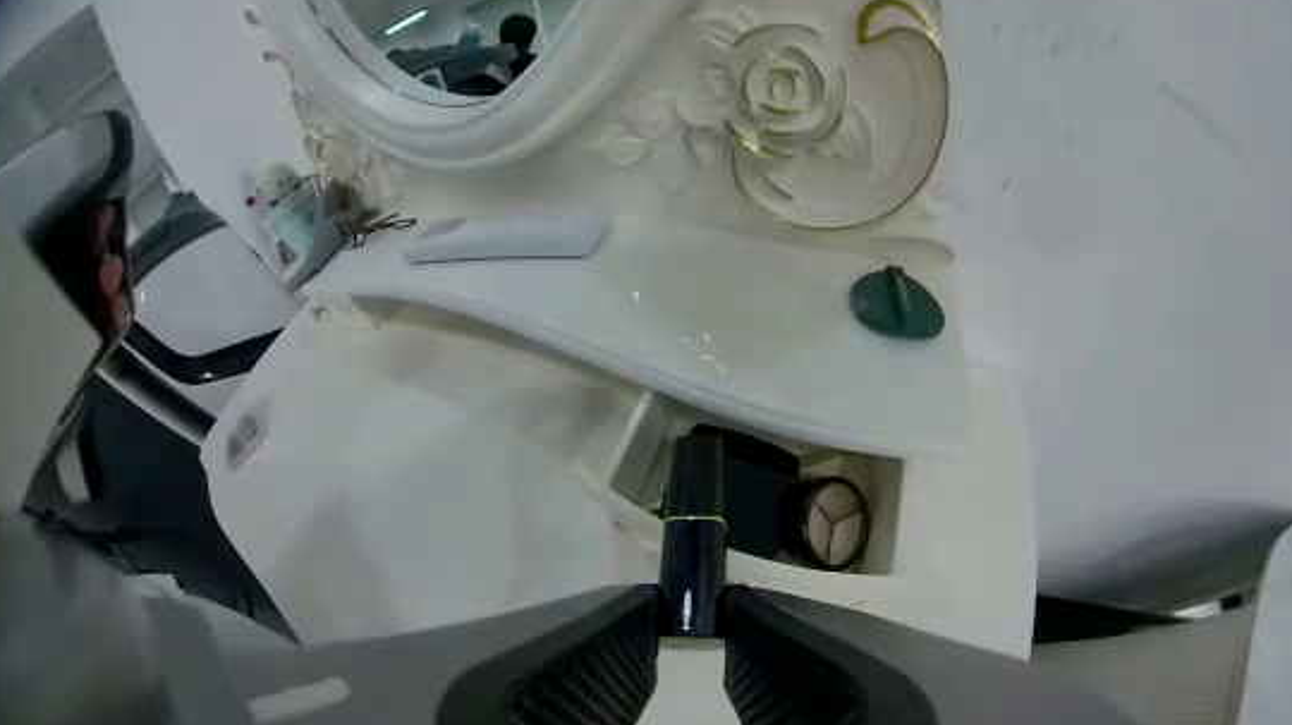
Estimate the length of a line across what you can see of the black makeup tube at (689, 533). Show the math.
Actual span ≈ 2.1 cm
Edge pixels: (663, 532), (727, 535)
Span in the image = √((727 - 663)² + (535 - 532)²) = 64 px
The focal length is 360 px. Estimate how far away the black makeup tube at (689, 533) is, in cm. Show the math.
Distance = focal length · actual span / span in the image = 360 · 2.1 / 64 = 11.8 cm
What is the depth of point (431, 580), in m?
0.208
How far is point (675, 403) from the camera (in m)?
0.203
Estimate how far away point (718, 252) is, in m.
0.223
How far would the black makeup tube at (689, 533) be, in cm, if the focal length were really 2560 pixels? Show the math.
Distance = focal length · actual span / span in the image = 2560 · 2.1 / 64 = 84.0 cm
